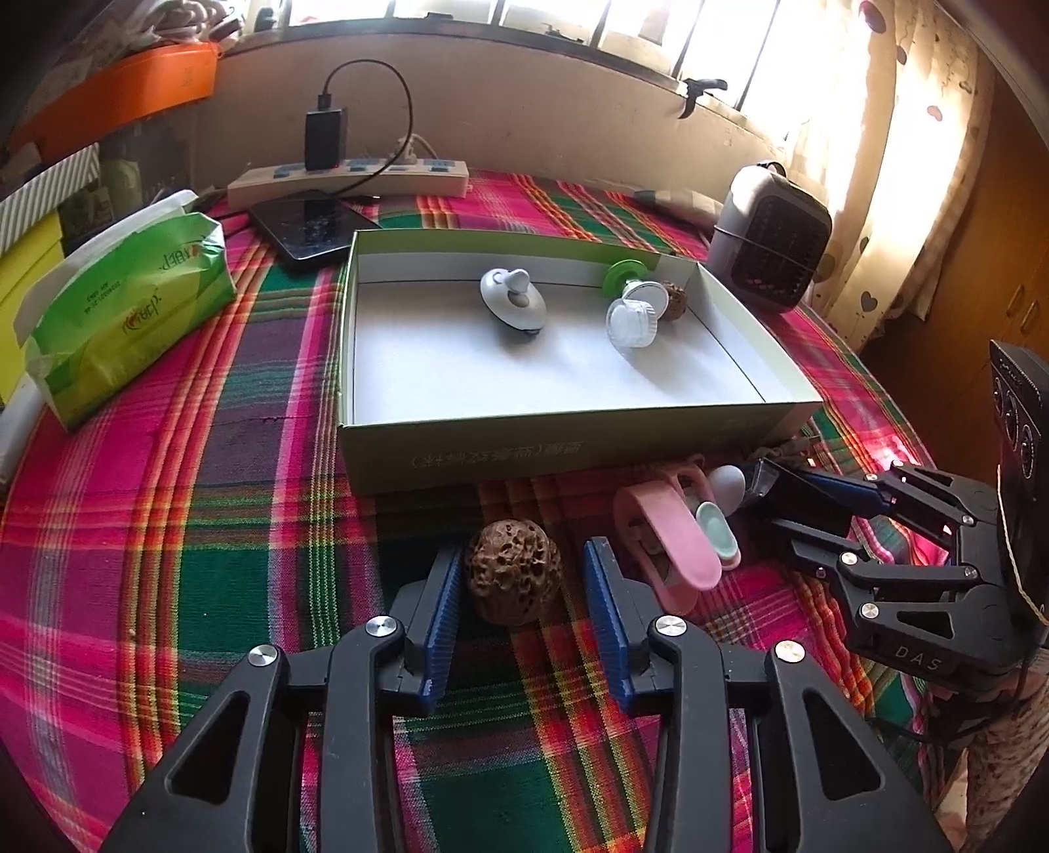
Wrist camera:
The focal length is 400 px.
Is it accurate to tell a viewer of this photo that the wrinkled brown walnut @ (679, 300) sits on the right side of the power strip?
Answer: yes
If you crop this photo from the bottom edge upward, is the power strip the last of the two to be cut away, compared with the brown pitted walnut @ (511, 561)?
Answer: yes
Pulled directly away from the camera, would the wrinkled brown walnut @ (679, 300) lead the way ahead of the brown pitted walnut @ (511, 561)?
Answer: yes
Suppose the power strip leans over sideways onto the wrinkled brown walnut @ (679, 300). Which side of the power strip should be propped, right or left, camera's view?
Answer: right
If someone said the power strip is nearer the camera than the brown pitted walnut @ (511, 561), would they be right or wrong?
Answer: wrong
